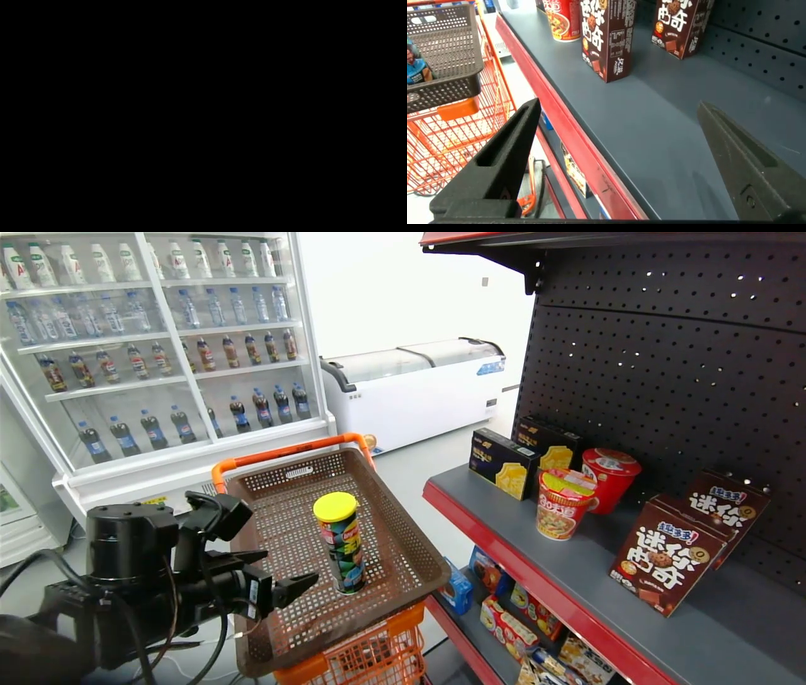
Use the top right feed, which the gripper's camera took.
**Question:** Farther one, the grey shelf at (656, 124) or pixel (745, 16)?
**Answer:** pixel (745, 16)

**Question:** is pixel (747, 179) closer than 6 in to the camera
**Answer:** yes

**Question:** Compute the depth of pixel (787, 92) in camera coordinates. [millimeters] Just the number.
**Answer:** 323

